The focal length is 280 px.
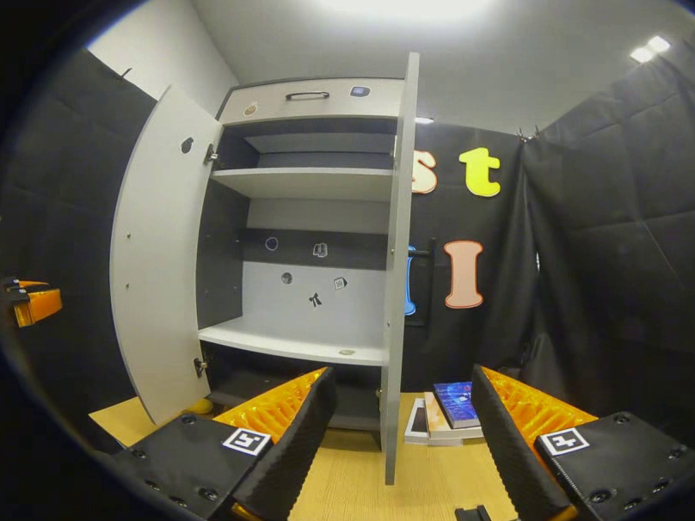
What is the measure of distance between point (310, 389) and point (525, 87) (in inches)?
64.55

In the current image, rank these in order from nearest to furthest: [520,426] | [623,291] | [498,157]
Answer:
[520,426] < [623,291] < [498,157]

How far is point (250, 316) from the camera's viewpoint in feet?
2.629

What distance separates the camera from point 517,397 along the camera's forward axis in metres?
0.091

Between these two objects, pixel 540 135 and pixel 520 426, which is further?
pixel 540 135

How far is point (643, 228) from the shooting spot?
41.0 centimetres

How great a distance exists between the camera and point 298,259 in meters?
0.805

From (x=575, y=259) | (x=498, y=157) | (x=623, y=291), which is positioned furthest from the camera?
(x=498, y=157)

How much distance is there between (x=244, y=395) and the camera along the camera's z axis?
591 millimetres

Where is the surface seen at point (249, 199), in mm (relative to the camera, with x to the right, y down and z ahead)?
(-307, -206, 799)

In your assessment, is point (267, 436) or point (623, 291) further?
point (623, 291)

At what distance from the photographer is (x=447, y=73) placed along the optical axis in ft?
3.487

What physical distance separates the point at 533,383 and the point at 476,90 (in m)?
1.573

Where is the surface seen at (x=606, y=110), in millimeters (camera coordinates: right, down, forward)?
(859, -615, 508)

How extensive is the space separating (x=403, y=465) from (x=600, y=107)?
1.405 meters

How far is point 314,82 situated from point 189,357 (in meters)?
0.751

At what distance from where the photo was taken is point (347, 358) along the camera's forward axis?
0.528 metres

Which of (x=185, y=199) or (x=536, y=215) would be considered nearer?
(x=185, y=199)

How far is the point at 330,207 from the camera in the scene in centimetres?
80.3

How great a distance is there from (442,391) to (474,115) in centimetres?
140.4

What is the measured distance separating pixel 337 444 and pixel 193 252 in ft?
1.970

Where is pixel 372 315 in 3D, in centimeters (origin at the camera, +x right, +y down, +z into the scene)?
(6.5, 17.3, 76.5)

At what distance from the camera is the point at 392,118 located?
54.5 centimetres
